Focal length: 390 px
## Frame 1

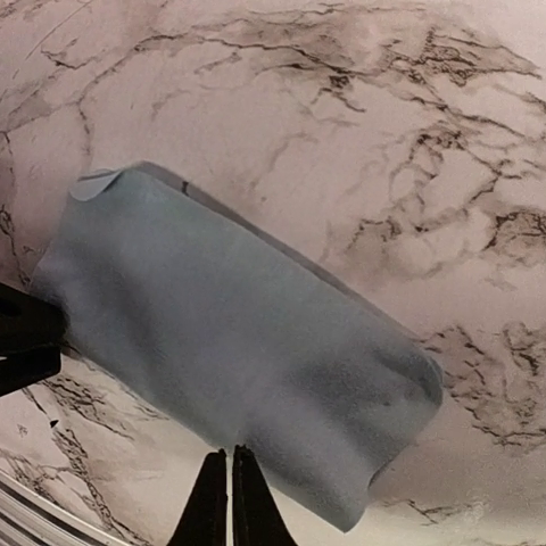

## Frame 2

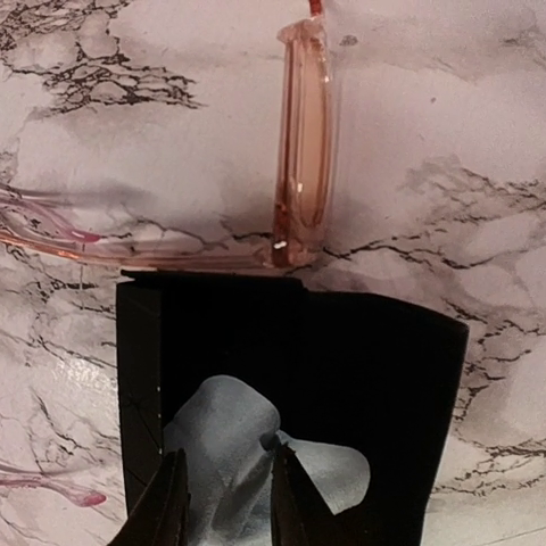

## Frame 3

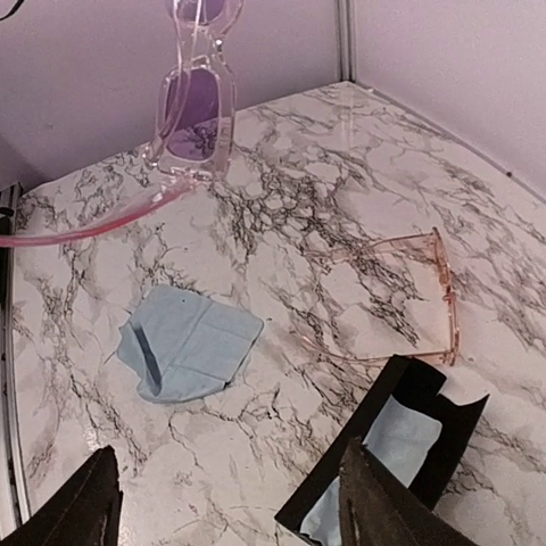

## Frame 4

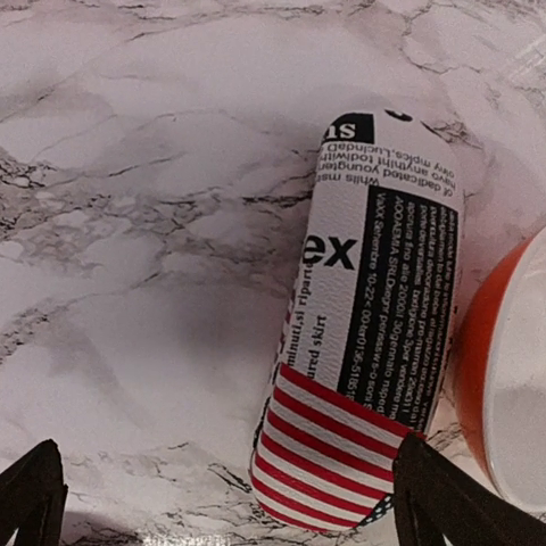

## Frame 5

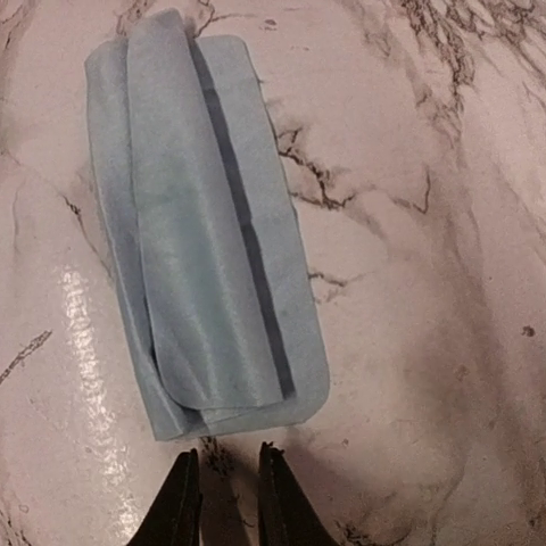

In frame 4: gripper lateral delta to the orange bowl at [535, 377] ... 151 millimeters right.
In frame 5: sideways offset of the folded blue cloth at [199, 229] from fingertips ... 8 millimeters left.
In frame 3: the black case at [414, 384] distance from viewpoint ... 289 millimeters.
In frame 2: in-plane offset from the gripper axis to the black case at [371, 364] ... 41 millimeters right, 17 millimeters up.
